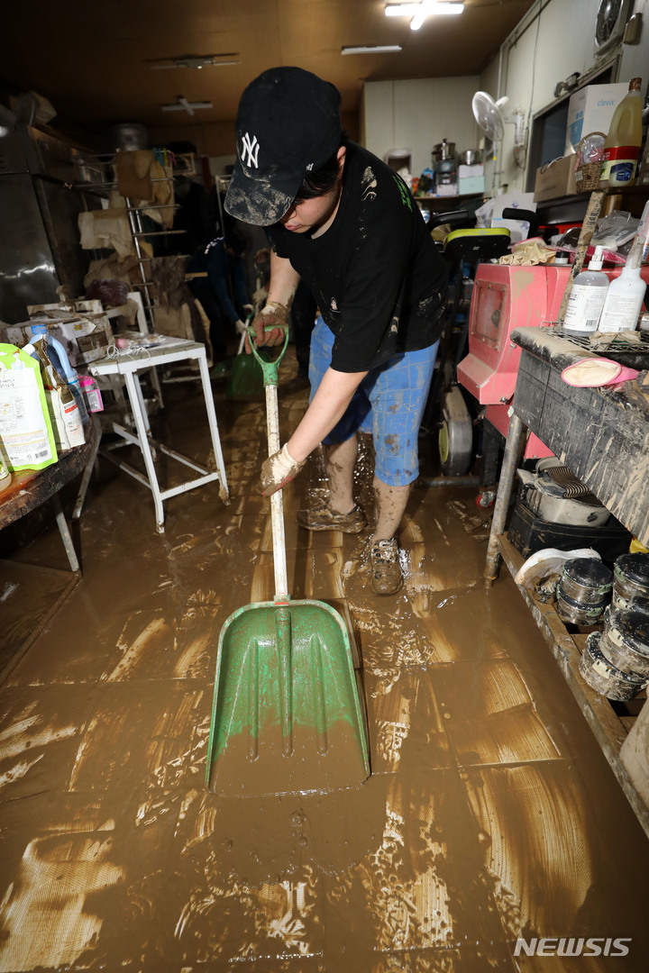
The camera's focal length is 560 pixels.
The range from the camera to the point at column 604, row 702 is 1.01 m.
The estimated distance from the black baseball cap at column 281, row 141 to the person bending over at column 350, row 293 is 0.28 m.
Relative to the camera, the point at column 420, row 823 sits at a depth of 1.04 m.
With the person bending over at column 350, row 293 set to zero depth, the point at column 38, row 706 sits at 0.22 m.
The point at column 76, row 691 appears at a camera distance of 1.32 m.
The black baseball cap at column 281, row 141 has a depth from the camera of 0.90 m.
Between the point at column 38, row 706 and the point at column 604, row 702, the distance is 1.20 m.
